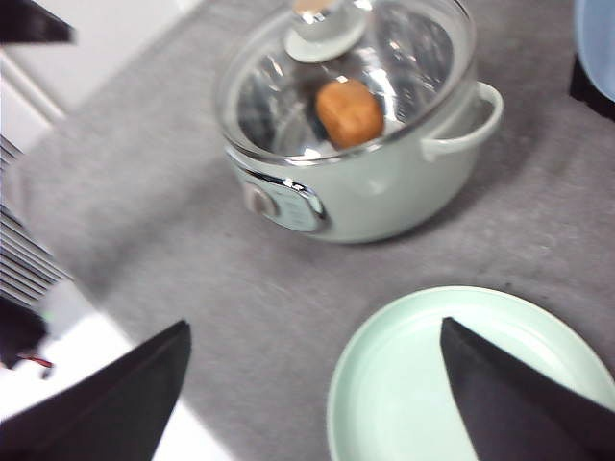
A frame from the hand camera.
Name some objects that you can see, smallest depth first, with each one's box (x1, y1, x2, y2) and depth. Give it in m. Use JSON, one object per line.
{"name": "light green plate", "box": [327, 286, 615, 461], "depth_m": 0.345}
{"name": "orange round food", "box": [316, 79, 384, 148], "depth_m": 0.411}
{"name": "glass pot lid", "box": [215, 0, 476, 163], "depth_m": 0.448}

